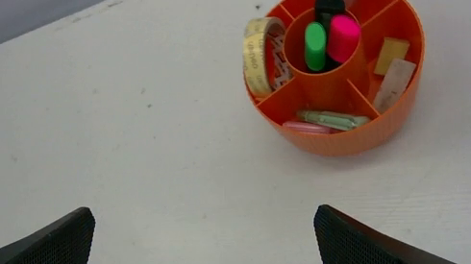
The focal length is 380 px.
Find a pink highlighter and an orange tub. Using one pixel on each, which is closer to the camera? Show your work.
Pink highlighter: pixel (344, 37), depth ≈ 28.5 cm
Orange tub: pixel (348, 88), depth ≈ 31.8 cm
Comparison: 28.5 < 31.8
Answer: pink highlighter
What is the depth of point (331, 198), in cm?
38.3
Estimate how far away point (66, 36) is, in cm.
62.9
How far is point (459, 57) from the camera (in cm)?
36.2
